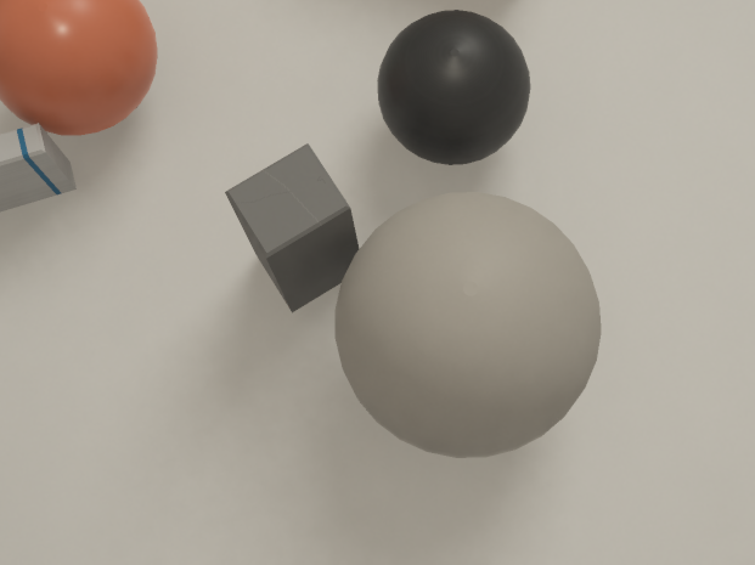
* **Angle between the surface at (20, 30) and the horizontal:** 22 deg
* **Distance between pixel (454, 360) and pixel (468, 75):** 8.3 centimetres
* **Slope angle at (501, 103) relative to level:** 51 deg
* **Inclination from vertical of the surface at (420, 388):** 42 deg
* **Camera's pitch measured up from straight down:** 16 deg
